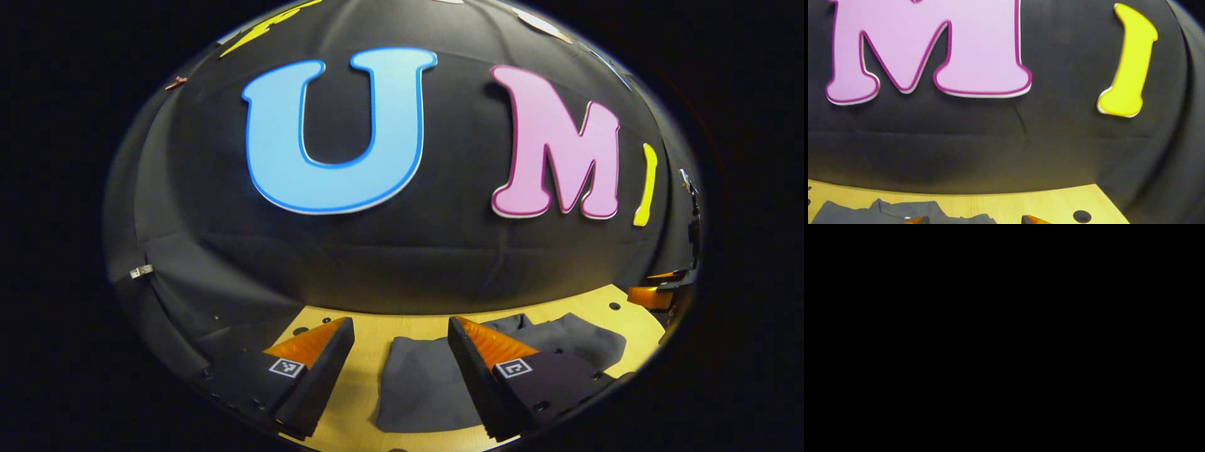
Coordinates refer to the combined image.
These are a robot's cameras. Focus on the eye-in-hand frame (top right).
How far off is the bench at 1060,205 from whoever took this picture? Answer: Approx. 0.414 meters
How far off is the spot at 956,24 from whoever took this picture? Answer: Approx. 0.219 meters
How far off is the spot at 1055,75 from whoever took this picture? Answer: Approx. 0.287 meters
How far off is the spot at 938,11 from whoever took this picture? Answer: Approx. 0.204 meters
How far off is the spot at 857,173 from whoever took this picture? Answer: Approx. 0.318 meters
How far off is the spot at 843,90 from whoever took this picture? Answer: Approx. 0.208 meters
